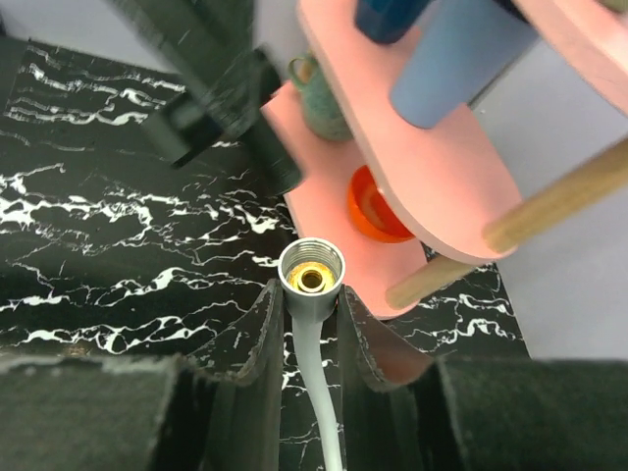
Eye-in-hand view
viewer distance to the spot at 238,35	0.147 m
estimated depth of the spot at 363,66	0.404 m
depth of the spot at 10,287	0.347 m
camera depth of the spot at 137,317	0.380 m
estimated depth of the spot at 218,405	0.048 m
